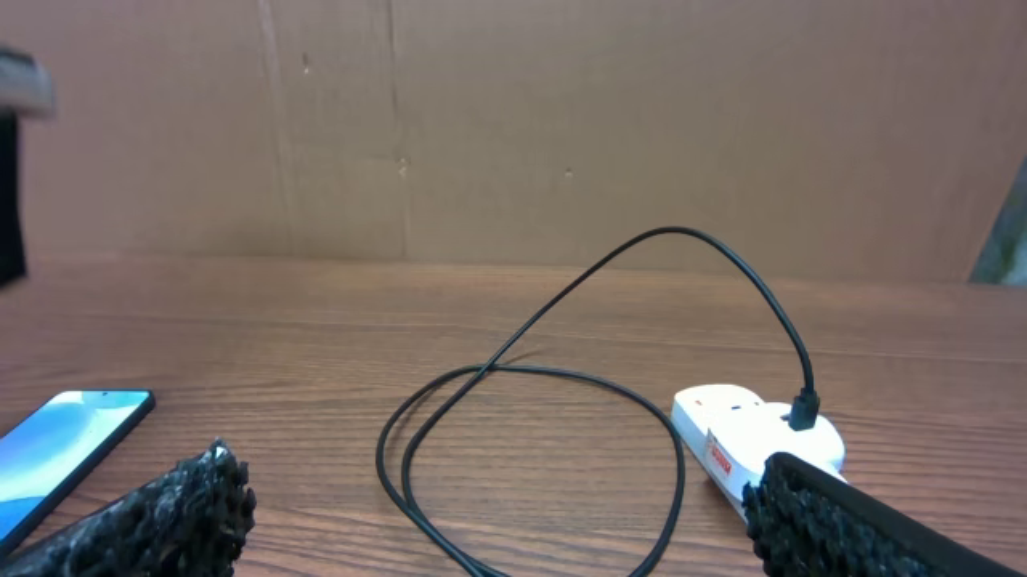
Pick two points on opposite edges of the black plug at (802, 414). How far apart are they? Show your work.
Real span ≈ 2.3 cm
Edge pixels: (799, 429), (810, 389)
Apparent span = sqrt((810 - 799)^2 + (429 - 389)^2) = 41 px
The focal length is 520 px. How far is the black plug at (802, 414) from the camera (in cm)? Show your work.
Depth = focal length * real span / apparent span = 520 * 2.3 / 41 = 29.2 cm
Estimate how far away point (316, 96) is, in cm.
57.2
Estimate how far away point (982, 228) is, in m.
0.570
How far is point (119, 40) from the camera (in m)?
0.564
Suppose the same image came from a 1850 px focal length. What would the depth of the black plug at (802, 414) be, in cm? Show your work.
Depth = focal length * real span / apparent span = 1850 * 2.3 / 41 = 103.8 cm
